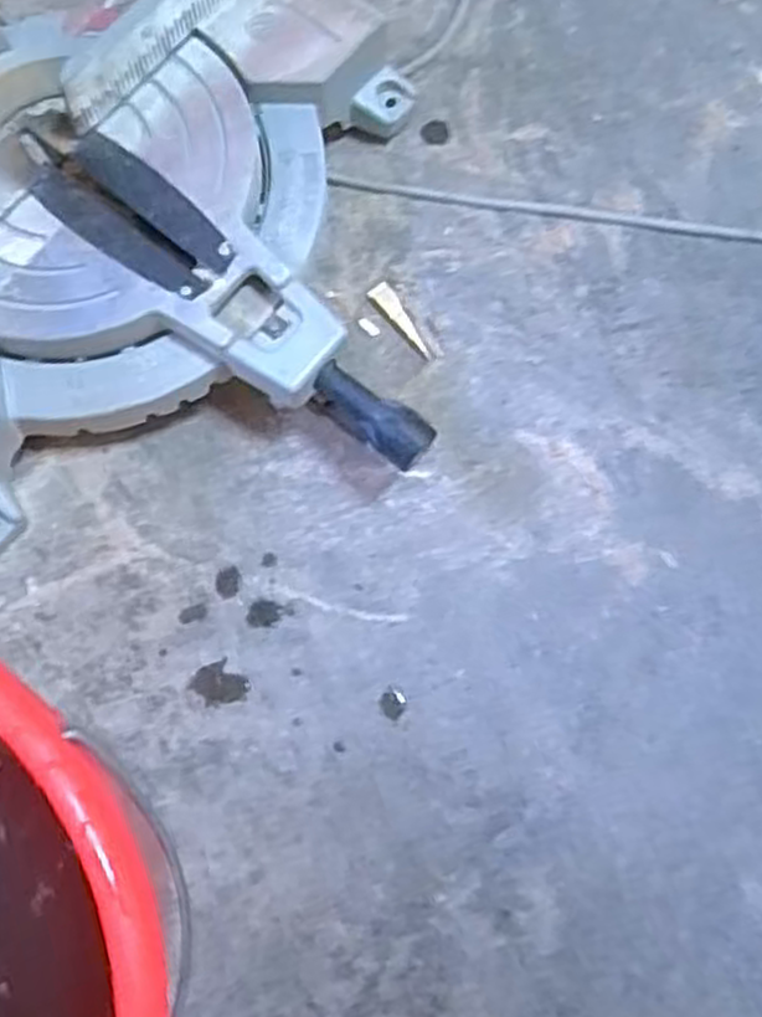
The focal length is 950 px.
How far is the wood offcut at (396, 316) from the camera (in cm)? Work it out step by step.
Edges: (372, 287), (435, 357)
Real size ≈ 7.4 cm
Size in pixels = √((435 − 372)² + (357 − 287)²) = 94 px
Depth = focal length × real size / size in pixels = 950 × 7.4 / 94 = 74.8 cm
